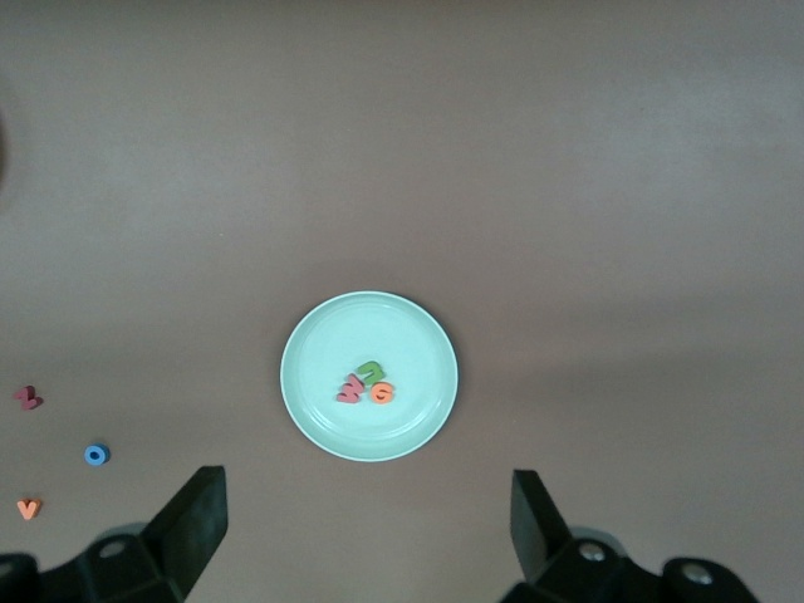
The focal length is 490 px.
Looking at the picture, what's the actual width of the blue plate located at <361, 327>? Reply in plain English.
That'd be about 0.198 m.
